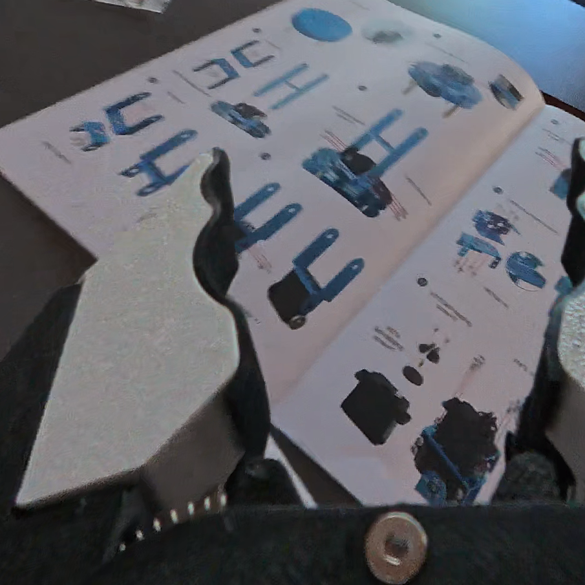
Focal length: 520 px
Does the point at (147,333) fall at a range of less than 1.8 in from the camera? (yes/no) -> no
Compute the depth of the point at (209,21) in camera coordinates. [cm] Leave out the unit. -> 35.5
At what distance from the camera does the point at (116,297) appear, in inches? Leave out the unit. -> 3.7
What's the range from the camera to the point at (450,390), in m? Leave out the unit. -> 0.240
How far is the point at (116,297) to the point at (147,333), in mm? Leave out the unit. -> 11
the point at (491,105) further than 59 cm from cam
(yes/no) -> no
